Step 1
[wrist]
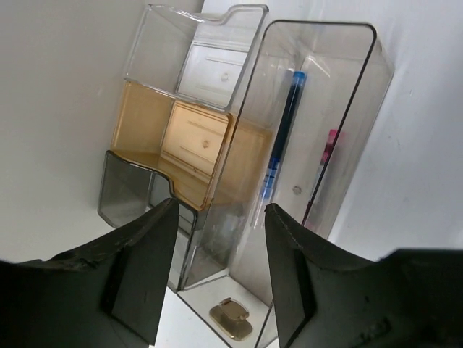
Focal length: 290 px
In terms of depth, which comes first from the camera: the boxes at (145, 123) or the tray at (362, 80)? The tray
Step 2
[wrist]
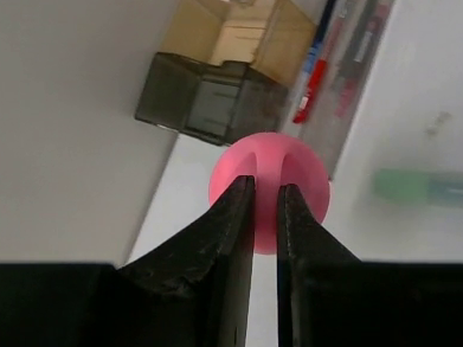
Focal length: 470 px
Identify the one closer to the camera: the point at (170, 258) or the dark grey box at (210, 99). The point at (170, 258)
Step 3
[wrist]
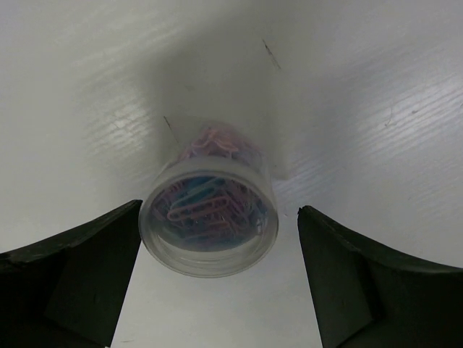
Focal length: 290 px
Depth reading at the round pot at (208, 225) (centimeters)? 13.2 centimeters
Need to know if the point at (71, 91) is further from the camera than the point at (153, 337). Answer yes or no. No
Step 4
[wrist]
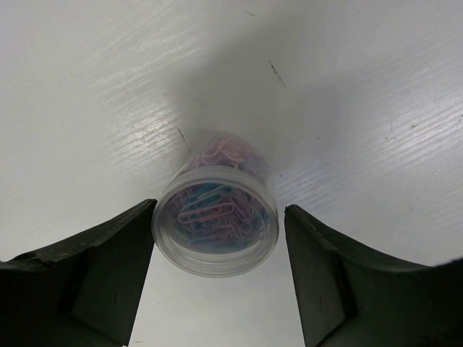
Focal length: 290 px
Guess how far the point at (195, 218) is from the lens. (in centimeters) 13.4 centimeters
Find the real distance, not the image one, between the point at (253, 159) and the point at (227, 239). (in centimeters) 5.4 centimeters
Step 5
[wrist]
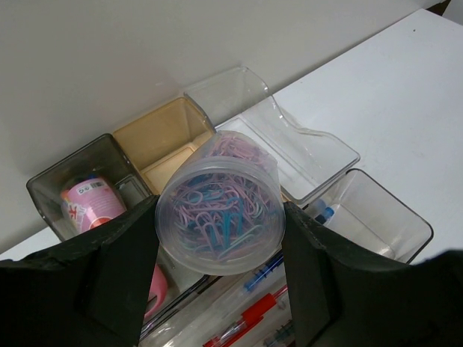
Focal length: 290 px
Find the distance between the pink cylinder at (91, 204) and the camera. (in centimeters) 24.9 centimeters
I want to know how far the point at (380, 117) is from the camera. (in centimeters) 35.7 centimeters
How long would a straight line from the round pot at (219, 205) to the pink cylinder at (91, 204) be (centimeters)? 16.7 centimeters
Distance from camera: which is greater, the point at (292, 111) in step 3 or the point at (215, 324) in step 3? The point at (215, 324) in step 3
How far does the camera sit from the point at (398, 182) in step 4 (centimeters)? 17.7 centimeters
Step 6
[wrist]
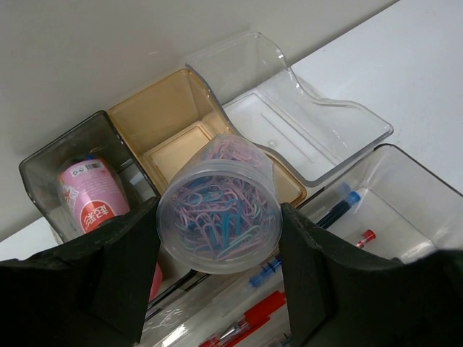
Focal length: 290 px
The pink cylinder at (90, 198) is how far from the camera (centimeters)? 21.9 centimeters
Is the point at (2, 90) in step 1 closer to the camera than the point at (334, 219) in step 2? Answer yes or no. Yes
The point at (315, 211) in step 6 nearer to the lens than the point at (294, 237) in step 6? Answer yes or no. No
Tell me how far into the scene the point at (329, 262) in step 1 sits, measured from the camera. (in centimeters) 7.3 centimeters
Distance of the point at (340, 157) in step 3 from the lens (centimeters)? 16.6 centimeters
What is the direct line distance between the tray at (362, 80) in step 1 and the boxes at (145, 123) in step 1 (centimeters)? 24.7 centimeters
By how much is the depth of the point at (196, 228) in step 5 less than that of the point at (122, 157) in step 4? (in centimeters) 4.6 centimeters
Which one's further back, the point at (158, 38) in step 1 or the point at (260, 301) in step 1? The point at (158, 38) in step 1
